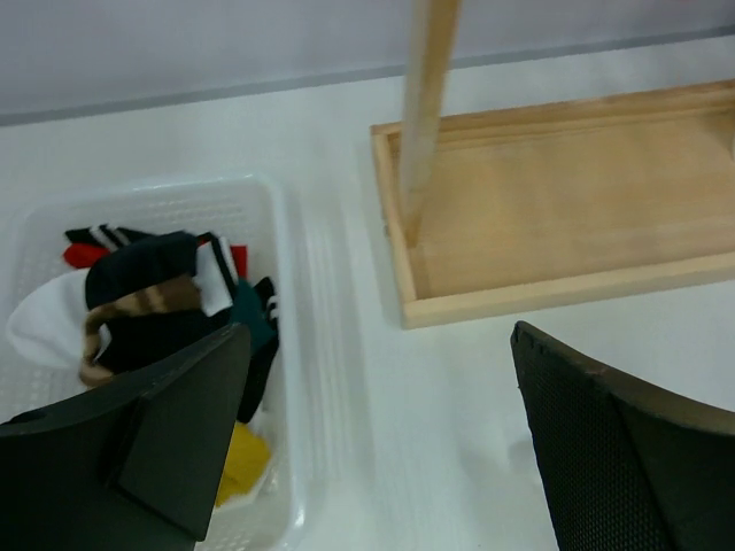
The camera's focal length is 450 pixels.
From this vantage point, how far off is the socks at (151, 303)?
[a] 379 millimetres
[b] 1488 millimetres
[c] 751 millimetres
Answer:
a
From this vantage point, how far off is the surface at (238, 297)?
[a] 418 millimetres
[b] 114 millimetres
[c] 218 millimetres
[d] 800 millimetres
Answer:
a
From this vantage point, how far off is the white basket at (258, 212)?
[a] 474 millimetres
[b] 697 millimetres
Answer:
a
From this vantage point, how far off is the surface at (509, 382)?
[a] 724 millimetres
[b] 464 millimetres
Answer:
b
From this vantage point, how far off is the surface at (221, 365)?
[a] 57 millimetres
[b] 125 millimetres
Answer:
b
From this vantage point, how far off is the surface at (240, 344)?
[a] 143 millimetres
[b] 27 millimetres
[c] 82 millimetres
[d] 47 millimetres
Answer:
a
